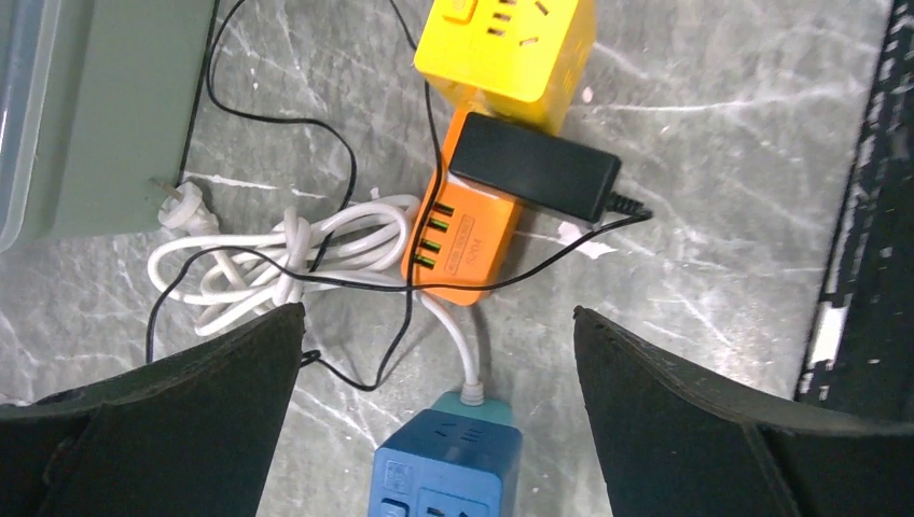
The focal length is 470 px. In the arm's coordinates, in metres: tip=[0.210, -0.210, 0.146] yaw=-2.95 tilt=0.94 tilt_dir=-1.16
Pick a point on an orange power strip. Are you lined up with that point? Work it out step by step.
Orange power strip: pixel (468, 228)
Where the gripper would land, going straight down: (510, 294)
Gap right in the image ≈ -0.018 m
Gap up in the image ≈ 0.037 m
Image right, in the arm's axes = (cos(yaw), sin(yaw)) = (cos(-2.95), sin(-2.95)) = (-0.982, -0.190)
Image up, in the arm's axes = (-sin(yaw), cos(yaw)) = (0.190, -0.982)
Move = gap right × image right + gap up × image up = -0.018 × (-0.982, -0.190) + 0.037 × (0.190, -0.982) = (0.025, -0.033) m
Goal = tip + move = (0.210, -0.210) + (0.025, -0.033) = (0.235, -0.243) m
Distance to move = √(0.025² + (-0.033)²) = 0.041 m
Lined up (within 0.02 m)? 0.041 ≥ 0.02, so no
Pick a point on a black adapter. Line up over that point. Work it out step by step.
Black adapter: pixel (550, 171)
Where the gripper would land, going straight down: (510, 294)
Gap right in the image ≈ 0.029 m
Gap up in the image ≈ 0.057 m
Image right, in the arm's axes = (cos(yaw), sin(yaw)) = (cos(-2.95), sin(-2.95)) = (-0.982, -0.190)
Image up, in the arm's axes = (-sin(yaw), cos(yaw)) = (0.190, -0.982)
Move = gap right × image right + gap up × image up = 0.029 × (-0.982, -0.190) + 0.057 × (0.190, -0.982) = (-0.018, -0.061) m
Goal = tip + move = (0.210, -0.210) + (-0.018, -0.061) = (0.192, -0.271) m
Distance to move = √((-0.018)² + (-0.061)²) = 0.064 m
Already lined up (within 0.02 m)? 0.064 ≥ 0.02, so no
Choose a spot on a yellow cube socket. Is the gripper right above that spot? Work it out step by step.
Yellow cube socket: pixel (502, 53)
Where the gripper would land, going straight down: (510, 294)
Gap right in the image ≈ 0.013 m
Gap up in the image ≈ 0.101 m
Image right, in the arm's axes = (cos(yaw), sin(yaw)) = (cos(-2.95), sin(-2.95)) = (-0.982, -0.190)
Image up, in the arm's axes = (-sin(yaw), cos(yaw)) = (0.190, -0.982)
Move = gap right × image right + gap up × image up = 0.013 × (-0.982, -0.190) + 0.101 × (0.190, -0.982) = (0.006, -0.102) m
Goal = tip + move = (0.210, -0.210) + (0.006, -0.102) = (0.216, -0.312) m
Distance to move = √(0.006² + (-0.102)²) = 0.102 m
Lined up (within 0.02 m)? 0.102 ≥ 0.02, so no
